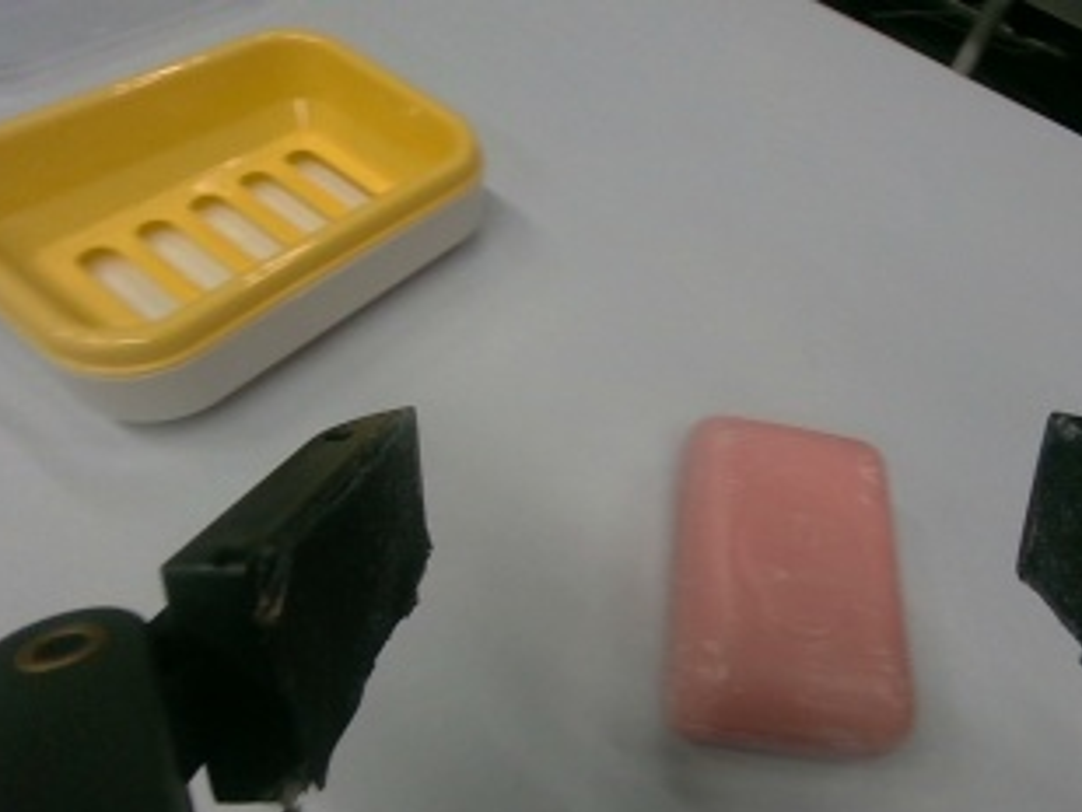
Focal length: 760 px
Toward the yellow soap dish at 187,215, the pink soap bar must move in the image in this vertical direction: up.
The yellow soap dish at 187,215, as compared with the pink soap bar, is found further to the left in the image.
